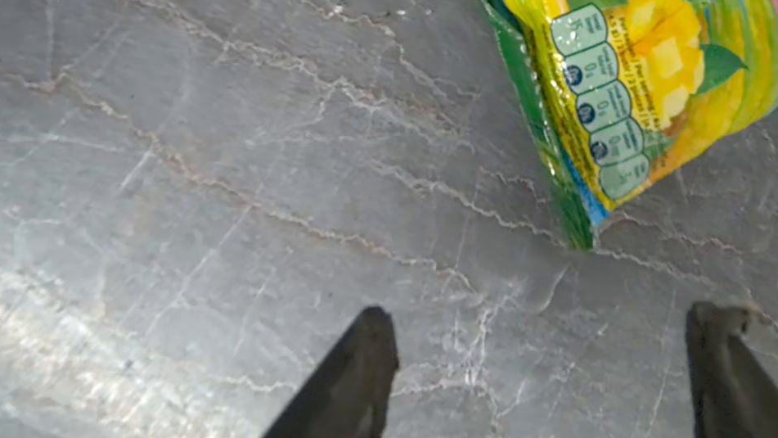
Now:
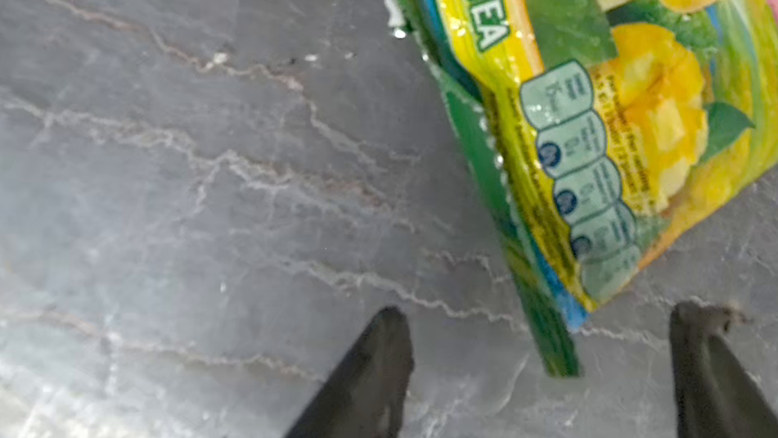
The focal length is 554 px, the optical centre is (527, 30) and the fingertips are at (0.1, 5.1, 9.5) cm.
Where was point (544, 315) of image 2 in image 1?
[568, 200]
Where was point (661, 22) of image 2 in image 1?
out of view
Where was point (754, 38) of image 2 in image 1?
out of view
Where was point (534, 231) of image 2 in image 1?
[562, 137]
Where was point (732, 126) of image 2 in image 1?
[727, 65]
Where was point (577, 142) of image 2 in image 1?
[594, 67]
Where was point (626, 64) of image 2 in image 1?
[634, 9]
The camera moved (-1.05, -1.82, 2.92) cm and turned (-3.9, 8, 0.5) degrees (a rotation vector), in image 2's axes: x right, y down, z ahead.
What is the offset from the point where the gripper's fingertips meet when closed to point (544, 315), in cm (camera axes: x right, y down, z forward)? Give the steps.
Same point in image 1: (568, 200)
Lens distortion: small
Without the rotation = (568, 200) rotated by (3.9, -8, -0.5) degrees = (492, 159)
Shift in y = 159 - 315 = -156 px
Pixels from centre = 159 - 30 = 129 px
Depth = (focal length * move down - pixels from centre * move ahead) / shift = (554 * (-1.82) - 129 * 2.92) / (-156) = (-1008.28 - 376.68) / (-156) = -1384.96 / (-156) = 8.9 cm
Right of the camera: about 0.3 cm
Down from the camera: about 4.3 cm
Offset = (right, down, depth) - fingertips = (0.3, 4.3, 8.9) - (0.1, 5.1, 9.5) = (0.2, -0.8, -0.6) cm
Between the fingers? yes
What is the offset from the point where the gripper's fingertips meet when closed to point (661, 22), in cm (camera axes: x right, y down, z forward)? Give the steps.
Same point in image 1: out of view, so can't triangulate
Depth by eye: about 9.8 cm
Right of the camera = (x - centre x) * depth / focal length = (661 - 527) * 9.8 / 554 = 2.4 cm
Down from the camera = (y - centre y) * depth / focal length = (22 - 30) * 9.8 / 554 = -0.1 cm
Offset = (right, down, depth) - fingertips = (2.4, -0.1, 9.8) - (0.1, 5.1, 9.5) = (2.3, -5.2, 0.3) cm
Between the fingers? no
